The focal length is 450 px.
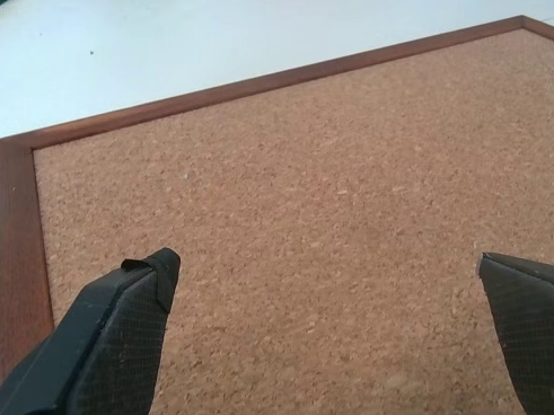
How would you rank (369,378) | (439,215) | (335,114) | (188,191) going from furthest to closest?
(335,114), (188,191), (439,215), (369,378)

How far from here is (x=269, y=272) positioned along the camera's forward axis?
168 mm

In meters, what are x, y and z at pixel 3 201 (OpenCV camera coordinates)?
(-0.126, -0.003, 0.208)

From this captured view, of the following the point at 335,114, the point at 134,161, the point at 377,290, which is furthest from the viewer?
the point at 335,114

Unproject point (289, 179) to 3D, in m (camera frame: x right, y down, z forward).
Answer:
(0.006, -0.013, 0.211)

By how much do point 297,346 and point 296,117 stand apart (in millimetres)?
148

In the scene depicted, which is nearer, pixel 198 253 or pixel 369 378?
pixel 369 378

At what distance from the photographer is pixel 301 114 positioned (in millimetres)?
257

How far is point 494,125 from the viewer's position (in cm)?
23.8

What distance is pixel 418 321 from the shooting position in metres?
0.147

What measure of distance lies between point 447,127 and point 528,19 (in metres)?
0.188

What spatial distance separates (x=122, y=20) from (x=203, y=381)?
1.268 ft

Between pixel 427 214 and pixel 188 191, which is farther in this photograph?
pixel 188 191

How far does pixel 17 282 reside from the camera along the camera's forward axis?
169 millimetres

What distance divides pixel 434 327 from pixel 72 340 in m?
0.117

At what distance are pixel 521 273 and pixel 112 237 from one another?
0.156m

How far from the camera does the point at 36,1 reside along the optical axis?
19.02 inches

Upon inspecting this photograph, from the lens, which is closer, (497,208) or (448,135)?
(497,208)

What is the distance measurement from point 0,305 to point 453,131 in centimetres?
22.1

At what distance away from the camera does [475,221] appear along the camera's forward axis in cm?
18.2

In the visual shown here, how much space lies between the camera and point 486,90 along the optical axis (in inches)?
10.59

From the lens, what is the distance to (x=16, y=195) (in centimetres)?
21.2

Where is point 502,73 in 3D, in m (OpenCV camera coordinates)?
(0.147, -0.087, 0.287)
